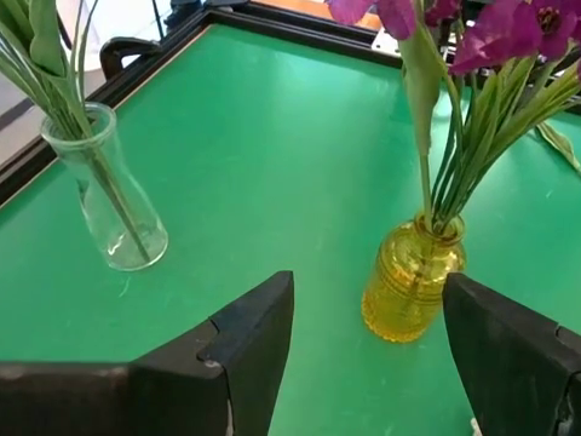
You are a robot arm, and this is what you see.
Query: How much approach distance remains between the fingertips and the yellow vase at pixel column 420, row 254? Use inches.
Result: 5.4 in.
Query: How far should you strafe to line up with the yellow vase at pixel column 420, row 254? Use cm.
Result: Right by 5.2 cm.
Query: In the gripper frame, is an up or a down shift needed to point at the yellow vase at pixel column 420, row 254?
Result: Down.
